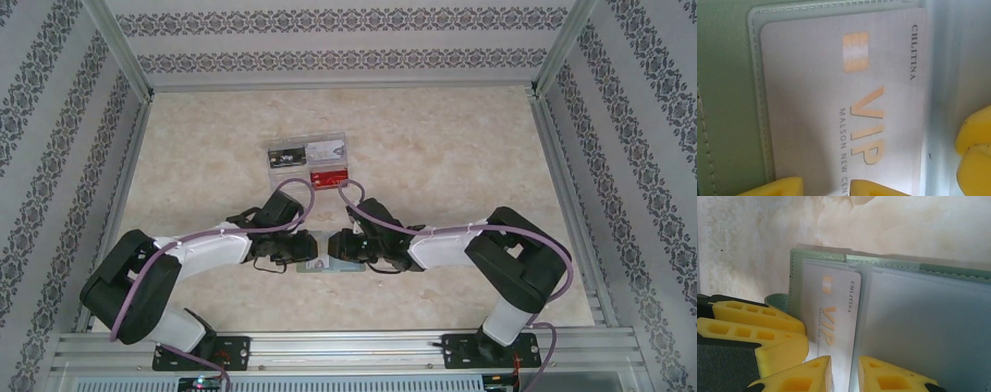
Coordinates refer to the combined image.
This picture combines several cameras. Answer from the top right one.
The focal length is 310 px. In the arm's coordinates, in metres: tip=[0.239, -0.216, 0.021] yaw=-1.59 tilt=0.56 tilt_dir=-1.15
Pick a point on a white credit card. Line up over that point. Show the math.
White credit card: pixel (837, 93)
Spot straight below the gripper: (823, 190)
Error right in the picture ≈ 0.003 m
Error up in the picture ≈ 0.030 m
Picture right, in the arm's axes = (cos(yaw), sin(yaw)) = (cos(-1.59), sin(-1.59)) = (-0.019, -1.000)
Picture up, in the arm's axes = (-sin(yaw), cos(yaw)) = (1.000, -0.019)
Move = error right × picture right + error up × picture up = 0.003 × (-0.019, -1.000) + 0.030 × (1.000, -0.019) = (0.030, -0.004) m
New position = tip + move = (0.239, -0.216) + (0.030, -0.004) = (0.269, -0.220) m
Length of the move = √(0.030² + (-0.004)²) = 0.030 m
Lined up to begin with (within 0.02 m)? 0.030 ≥ 0.02, so no
